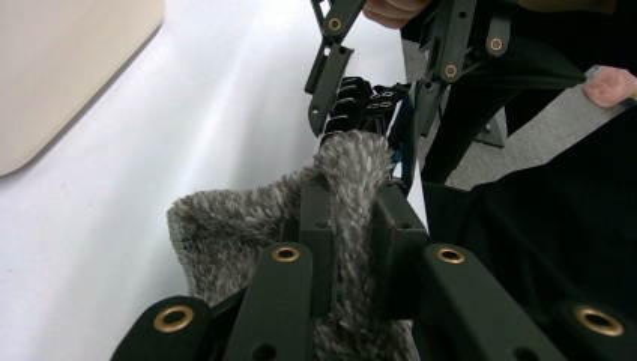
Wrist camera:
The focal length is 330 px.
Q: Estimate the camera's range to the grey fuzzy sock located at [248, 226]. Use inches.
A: About 4.0in
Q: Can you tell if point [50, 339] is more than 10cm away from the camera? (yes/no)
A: Yes
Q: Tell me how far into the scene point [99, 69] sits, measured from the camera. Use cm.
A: About 26.4cm
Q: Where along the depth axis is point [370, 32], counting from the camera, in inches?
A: About 16.8in
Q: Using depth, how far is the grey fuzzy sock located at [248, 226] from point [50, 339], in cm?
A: About 16.6cm
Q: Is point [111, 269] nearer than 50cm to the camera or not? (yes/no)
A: Yes
